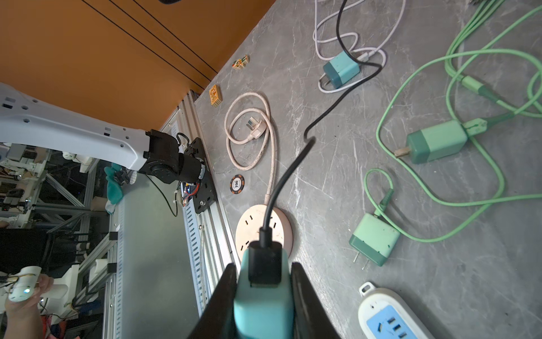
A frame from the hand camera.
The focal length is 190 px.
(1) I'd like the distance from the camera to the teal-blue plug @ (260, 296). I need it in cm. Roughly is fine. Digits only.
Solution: 7
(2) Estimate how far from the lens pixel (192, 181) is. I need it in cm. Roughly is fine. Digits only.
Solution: 47
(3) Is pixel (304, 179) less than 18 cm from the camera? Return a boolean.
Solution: False
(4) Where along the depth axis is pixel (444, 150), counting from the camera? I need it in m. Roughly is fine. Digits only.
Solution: 0.21
